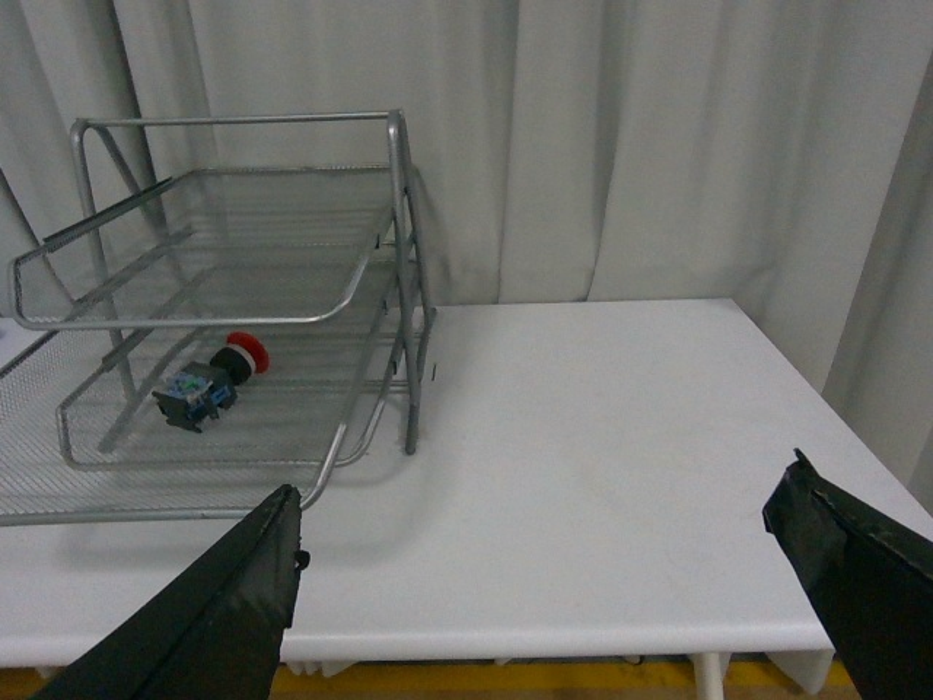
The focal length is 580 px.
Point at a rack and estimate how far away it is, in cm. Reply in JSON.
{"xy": [225, 236], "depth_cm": 66.3}
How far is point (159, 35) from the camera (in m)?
0.56
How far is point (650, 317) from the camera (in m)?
0.71
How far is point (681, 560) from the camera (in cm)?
40.9
